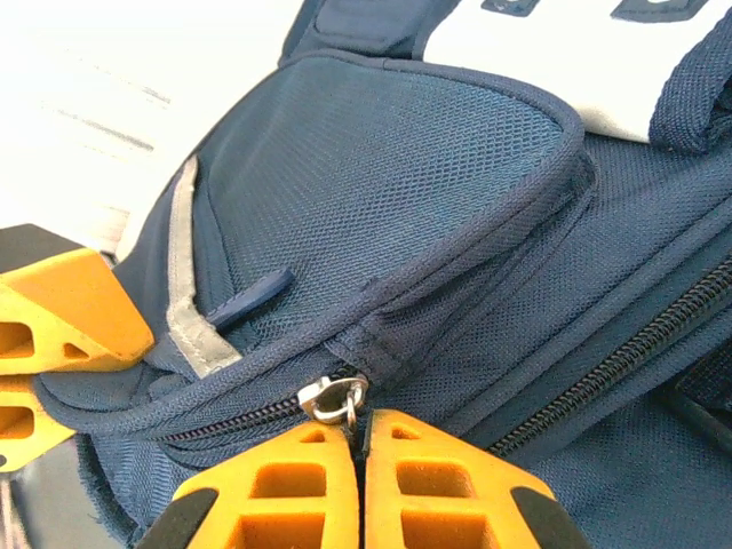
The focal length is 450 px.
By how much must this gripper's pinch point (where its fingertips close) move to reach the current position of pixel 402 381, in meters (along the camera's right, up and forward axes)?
(0.008, 0.009, 0.010)

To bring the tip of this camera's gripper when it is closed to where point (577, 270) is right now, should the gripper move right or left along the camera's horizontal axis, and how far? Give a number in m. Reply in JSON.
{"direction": "right", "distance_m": 0.050}

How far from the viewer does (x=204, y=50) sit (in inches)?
22.22

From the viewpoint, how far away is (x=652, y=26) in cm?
12.7

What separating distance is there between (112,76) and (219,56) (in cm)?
18.5

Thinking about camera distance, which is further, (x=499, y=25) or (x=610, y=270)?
(x=499, y=25)

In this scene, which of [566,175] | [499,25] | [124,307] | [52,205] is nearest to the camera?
[566,175]

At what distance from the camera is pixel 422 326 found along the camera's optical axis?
99 millimetres

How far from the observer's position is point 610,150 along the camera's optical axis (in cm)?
12.5

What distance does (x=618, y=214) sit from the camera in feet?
0.357

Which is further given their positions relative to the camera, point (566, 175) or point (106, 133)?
point (106, 133)

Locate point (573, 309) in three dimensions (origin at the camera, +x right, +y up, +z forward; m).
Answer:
(0.049, -0.009, 0.104)

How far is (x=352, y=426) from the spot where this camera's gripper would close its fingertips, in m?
0.013

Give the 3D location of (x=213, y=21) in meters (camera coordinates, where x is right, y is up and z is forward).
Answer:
(-0.190, 0.318, 0.567)

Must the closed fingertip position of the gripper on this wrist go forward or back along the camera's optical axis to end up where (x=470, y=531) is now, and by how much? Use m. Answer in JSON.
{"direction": "back", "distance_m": 0.034}

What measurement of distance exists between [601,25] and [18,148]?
2.235 feet

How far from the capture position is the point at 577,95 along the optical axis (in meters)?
0.134

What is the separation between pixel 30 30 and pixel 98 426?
2.094ft

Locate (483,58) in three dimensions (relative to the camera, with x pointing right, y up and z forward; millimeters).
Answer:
(44, 79, 165)

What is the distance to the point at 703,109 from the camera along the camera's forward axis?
10.9 centimetres

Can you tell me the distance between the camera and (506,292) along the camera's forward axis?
0.347ft

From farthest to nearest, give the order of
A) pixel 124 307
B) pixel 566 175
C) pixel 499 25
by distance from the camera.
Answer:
pixel 499 25, pixel 124 307, pixel 566 175

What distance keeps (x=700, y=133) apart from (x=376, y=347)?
9.5cm

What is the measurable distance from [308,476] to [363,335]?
30mm

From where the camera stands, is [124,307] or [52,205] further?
[52,205]

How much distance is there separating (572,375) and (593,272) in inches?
1.01

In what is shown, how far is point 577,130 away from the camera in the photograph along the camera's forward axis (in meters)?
0.102
